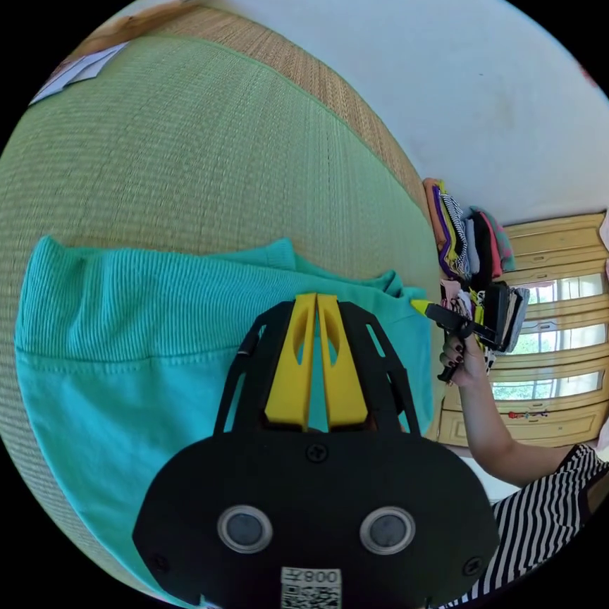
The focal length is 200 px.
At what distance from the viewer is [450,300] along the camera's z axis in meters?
0.973

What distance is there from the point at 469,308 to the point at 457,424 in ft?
6.016

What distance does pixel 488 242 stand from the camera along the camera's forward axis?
1.193m

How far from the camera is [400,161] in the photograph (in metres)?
0.793

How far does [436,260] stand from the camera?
0.996 metres

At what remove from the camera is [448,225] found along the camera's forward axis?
1001 mm

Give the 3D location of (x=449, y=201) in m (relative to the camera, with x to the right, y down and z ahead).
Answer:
(0.949, -0.685, 0.987)

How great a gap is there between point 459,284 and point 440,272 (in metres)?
0.249

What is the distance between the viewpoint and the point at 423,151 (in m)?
0.852

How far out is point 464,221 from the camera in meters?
1.360

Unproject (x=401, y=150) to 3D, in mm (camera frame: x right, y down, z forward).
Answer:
(547, -897, 853)

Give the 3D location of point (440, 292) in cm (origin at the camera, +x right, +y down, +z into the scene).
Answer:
(80.2, -7.0, 99.7)

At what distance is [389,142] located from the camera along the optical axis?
73.2 cm

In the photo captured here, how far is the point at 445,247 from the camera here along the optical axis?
3.330 feet
